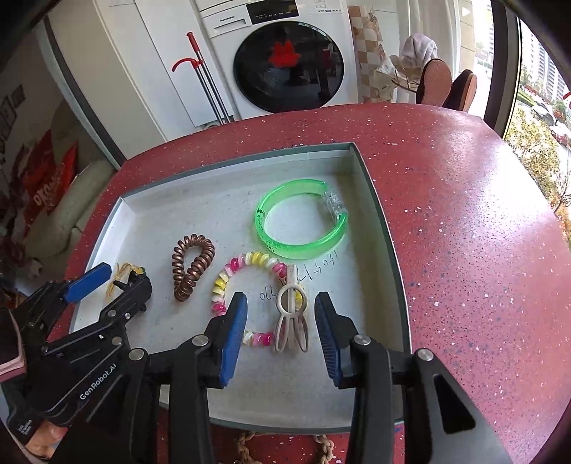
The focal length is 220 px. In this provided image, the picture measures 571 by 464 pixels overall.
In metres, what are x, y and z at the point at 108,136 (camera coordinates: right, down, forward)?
(-0.785, -0.491, 0.686)

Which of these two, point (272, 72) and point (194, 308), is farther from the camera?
point (272, 72)

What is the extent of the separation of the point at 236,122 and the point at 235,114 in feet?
2.618

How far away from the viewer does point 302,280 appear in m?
0.154

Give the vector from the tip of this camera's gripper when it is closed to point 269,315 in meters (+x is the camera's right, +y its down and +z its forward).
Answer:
(-0.008, 0.012, 0.015)

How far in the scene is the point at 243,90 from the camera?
2.795 ft

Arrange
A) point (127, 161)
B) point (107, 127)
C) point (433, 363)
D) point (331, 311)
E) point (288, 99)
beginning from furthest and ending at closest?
point (288, 99) → point (107, 127) → point (127, 161) → point (331, 311) → point (433, 363)

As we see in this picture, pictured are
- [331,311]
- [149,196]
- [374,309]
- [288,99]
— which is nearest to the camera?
[331,311]

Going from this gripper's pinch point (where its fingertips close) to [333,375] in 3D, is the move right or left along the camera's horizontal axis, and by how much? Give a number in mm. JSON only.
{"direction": "right", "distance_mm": 20}

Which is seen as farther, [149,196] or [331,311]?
[149,196]

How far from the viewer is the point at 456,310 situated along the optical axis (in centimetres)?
11.5

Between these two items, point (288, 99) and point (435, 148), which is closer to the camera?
point (435, 148)

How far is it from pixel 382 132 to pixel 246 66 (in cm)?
86.8

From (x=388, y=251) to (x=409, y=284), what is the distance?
4.1 centimetres

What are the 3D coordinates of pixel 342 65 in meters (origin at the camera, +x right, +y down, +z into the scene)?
(0.282, -0.806, 0.715)

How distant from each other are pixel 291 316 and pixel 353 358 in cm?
6.1

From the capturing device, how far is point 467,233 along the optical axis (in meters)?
0.142

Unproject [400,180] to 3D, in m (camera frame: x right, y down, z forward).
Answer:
(0.120, -0.063, 0.188)

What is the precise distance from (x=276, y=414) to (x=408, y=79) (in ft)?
3.068

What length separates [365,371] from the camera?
0.200 feet

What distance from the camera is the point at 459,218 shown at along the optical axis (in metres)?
0.151

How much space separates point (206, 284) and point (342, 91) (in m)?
1.091

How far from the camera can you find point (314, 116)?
289 millimetres

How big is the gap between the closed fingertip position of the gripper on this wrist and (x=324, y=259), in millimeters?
50

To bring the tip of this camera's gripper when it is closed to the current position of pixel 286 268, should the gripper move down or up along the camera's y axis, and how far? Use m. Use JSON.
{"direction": "up", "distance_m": 0.020}

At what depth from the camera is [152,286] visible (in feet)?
0.598

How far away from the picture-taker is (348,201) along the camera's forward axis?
18.1 cm
